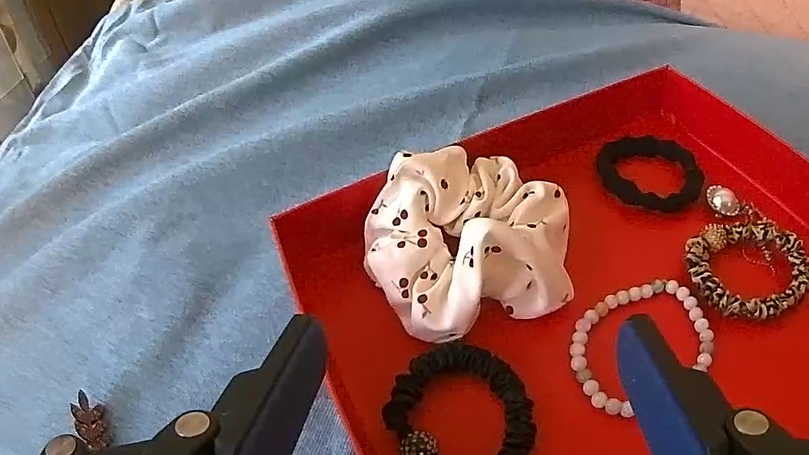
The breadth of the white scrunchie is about 0.084 m.
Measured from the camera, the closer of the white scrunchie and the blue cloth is the white scrunchie.
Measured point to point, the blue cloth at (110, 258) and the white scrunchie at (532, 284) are 0.228 m apart.
